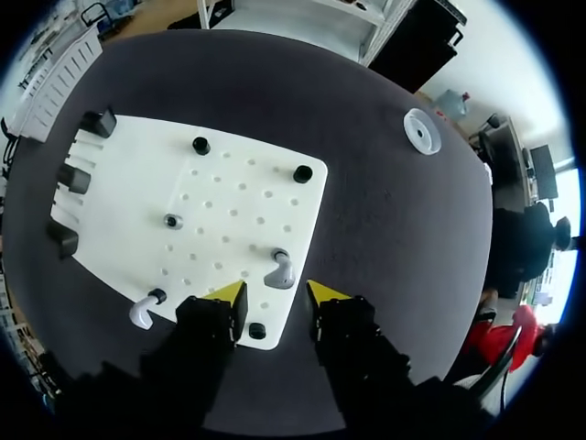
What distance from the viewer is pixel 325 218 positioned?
152 millimetres

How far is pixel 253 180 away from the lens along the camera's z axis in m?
0.142

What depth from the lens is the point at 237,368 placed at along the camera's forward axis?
12.6 cm

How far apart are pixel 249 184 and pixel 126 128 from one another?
14.2cm

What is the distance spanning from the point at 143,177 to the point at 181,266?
0.080 meters

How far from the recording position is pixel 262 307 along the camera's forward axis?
13.2 centimetres

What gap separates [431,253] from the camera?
0.547 ft

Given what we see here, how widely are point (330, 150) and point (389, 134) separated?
0.267ft

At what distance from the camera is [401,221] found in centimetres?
16.3

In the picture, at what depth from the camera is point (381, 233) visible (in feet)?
0.520

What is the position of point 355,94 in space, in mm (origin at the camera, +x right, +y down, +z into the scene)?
(82, -132, 174)

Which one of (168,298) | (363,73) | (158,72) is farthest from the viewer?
(363,73)

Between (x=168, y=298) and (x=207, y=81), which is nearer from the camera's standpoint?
(x=168, y=298)

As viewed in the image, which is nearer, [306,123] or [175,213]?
[175,213]

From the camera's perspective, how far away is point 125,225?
123mm

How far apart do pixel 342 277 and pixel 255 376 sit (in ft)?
0.398

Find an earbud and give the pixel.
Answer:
(280,269)

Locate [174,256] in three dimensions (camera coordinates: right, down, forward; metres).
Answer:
(-0.080, 0.032, 0.127)
